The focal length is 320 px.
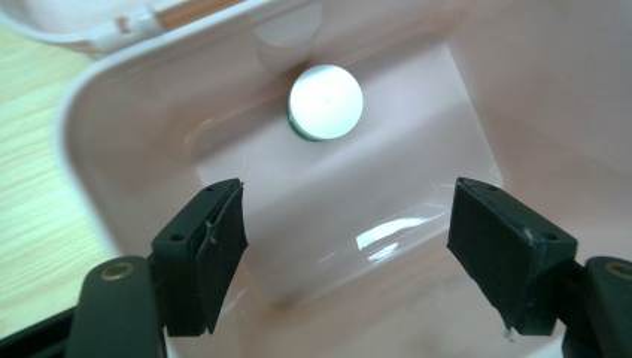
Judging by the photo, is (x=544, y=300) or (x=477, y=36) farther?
(x=477, y=36)

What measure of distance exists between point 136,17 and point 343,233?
0.18 metres

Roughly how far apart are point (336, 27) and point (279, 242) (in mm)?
148

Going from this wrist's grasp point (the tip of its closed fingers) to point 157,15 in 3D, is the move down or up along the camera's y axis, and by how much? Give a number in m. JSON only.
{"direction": "up", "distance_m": 0.056}

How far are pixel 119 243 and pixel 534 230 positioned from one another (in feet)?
0.38

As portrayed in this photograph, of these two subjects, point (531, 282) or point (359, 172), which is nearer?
point (531, 282)

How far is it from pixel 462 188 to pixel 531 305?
35mm

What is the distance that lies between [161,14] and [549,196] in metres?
0.24

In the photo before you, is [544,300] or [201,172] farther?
[201,172]

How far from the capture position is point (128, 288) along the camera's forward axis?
6.0 cm

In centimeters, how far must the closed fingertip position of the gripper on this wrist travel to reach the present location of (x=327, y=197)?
12.2

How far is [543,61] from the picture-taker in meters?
0.18

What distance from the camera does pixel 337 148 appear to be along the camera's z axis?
23.4cm

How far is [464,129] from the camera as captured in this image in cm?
24.6

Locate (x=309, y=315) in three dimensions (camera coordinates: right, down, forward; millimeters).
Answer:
(-5, 101, 241)

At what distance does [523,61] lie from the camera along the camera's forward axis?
0.19 m

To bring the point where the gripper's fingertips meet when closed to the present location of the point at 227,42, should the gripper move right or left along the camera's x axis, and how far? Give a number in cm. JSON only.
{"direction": "left", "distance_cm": 4.2}

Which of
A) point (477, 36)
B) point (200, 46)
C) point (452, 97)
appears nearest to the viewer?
point (200, 46)

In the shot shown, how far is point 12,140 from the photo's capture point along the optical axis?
207 millimetres

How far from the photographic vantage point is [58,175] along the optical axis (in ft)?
0.69

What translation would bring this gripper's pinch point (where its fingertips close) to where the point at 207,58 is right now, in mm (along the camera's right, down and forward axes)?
(-52, -54, 11)

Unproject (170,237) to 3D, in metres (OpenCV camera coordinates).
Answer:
(-0.031, 0.012, 0.069)

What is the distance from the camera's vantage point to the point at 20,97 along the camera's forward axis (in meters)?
0.21

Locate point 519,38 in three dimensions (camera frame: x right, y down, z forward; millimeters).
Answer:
(121, -84, 191)

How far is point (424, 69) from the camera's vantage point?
0.781ft

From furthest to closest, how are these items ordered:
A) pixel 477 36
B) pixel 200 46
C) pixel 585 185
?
pixel 477 36 → pixel 585 185 → pixel 200 46

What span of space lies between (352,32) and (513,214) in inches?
6.87
